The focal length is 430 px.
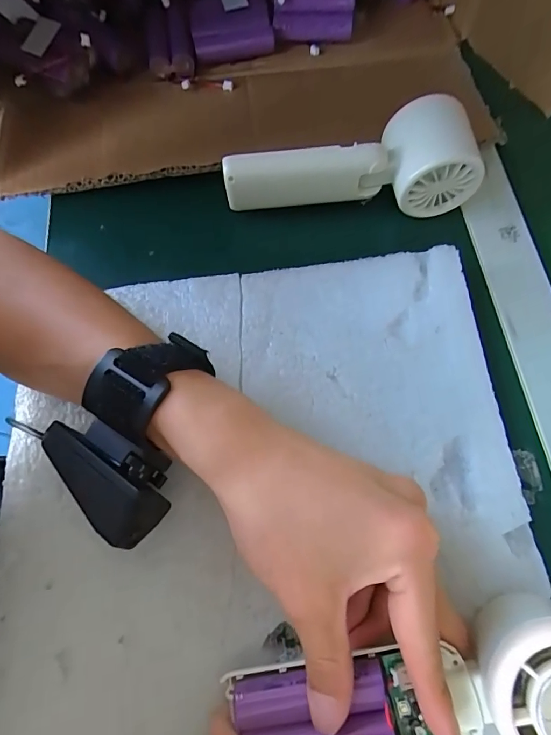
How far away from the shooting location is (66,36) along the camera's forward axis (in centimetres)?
31.7

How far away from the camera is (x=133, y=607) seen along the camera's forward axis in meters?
0.216

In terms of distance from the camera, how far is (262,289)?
0.923 feet

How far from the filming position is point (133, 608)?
216mm

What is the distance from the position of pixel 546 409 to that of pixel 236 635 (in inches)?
8.46

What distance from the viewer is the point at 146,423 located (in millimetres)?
192

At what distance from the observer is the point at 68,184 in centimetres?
31.1

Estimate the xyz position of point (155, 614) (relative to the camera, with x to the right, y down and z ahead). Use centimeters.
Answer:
(-6.0, 12.3, 21.5)

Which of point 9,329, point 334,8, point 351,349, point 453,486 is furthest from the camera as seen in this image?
point 334,8

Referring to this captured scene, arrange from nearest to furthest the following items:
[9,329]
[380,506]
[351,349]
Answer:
[380,506], [9,329], [351,349]

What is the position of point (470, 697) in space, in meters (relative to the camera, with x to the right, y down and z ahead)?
(0.079, 0.134, 0.175)

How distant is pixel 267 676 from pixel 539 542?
0.153m

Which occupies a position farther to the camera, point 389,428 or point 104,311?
point 389,428

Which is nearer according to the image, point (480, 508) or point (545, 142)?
point (480, 508)

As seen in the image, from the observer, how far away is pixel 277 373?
0.856 ft

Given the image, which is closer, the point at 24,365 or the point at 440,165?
the point at 24,365

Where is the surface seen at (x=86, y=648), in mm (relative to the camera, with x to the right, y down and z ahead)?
(-92, 136, 210)

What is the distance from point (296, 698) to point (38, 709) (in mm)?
121

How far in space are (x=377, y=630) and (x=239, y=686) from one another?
6.7 cm

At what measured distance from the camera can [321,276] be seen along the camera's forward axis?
28.1cm

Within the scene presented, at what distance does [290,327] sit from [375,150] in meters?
0.123

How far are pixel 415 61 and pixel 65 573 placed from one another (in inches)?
17.84

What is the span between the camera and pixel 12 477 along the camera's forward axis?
24.3 centimetres
